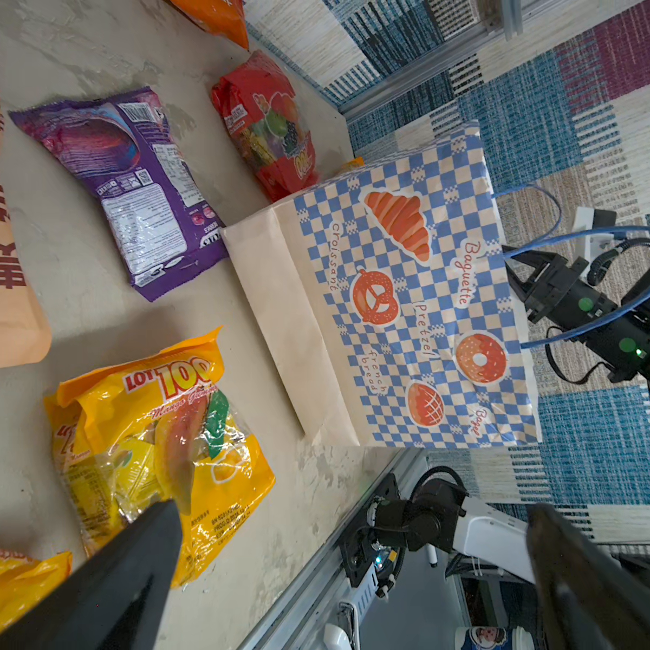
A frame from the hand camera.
Q1. If I'm the end effector, what's the offset to the purple berry packet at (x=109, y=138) from my fingertips?
A1. left: 19.8 centimetres, up: 7.4 centimetres, forward: 27.7 centimetres

Q2. Sideways distance, fingertips to the blue-and-white checked paper bag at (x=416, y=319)?
A2. right: 6.9 centimetres

Q3. Please estimate how far the blue-and-white checked paper bag lies ahead of the gripper tips along its pointing axis.
A3. 25.8 centimetres

